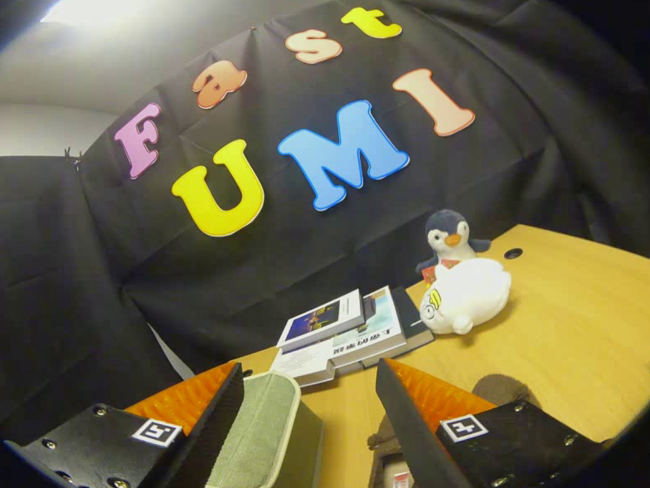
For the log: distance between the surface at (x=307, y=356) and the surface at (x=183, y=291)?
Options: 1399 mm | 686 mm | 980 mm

686 mm

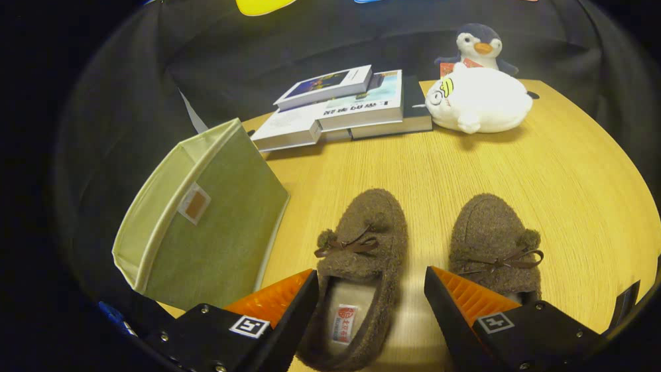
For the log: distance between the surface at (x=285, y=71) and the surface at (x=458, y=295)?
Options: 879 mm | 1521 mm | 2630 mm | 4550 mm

879 mm

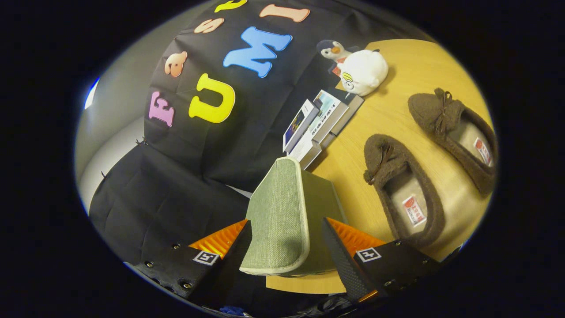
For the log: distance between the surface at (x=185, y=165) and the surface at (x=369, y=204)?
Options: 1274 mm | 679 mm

1274 mm

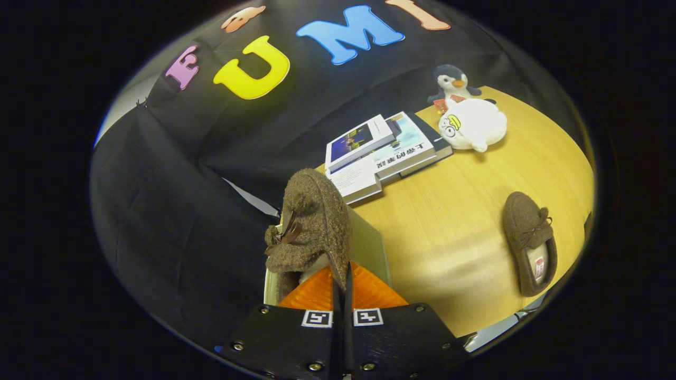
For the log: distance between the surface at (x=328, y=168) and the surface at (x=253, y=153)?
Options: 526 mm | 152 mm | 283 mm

526 mm

